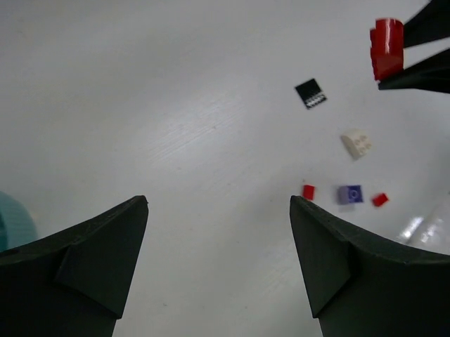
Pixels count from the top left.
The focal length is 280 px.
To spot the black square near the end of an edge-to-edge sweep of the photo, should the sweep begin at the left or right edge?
left
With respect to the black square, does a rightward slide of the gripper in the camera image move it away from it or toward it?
toward it
